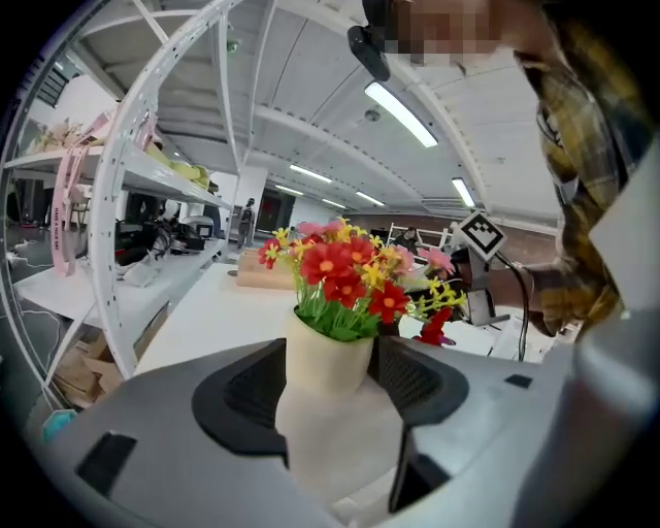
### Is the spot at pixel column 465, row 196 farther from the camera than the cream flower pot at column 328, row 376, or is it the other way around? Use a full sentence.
Of the spot at pixel column 465, row 196 and the cream flower pot at column 328, row 376, the one with the larger depth is the spot at pixel column 465, row 196.

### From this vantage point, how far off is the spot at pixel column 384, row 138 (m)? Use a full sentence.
The spot at pixel column 384, row 138 has a depth from the camera of 2.29 m.

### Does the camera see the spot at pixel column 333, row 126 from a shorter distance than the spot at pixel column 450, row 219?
yes

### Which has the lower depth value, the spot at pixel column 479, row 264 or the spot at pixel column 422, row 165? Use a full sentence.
Of the two, the spot at pixel column 479, row 264 and the spot at pixel column 422, row 165, the one nearest the camera is the spot at pixel column 479, row 264.

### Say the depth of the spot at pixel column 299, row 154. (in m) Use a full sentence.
The distance between the lens and the spot at pixel column 299, row 154 is 3.56 m.

